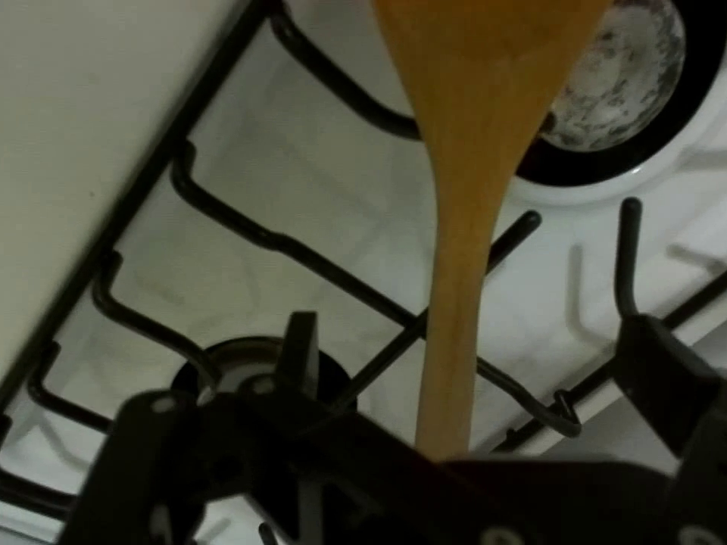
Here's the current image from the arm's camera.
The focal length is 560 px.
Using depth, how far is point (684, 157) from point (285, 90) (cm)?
16.6 centimetres
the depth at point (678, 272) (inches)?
10.2 inches
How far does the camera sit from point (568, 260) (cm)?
25.7 centimetres
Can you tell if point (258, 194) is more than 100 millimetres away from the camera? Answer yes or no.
yes
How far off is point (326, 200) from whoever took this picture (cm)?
22.8 centimetres
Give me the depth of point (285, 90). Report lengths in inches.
7.8 inches
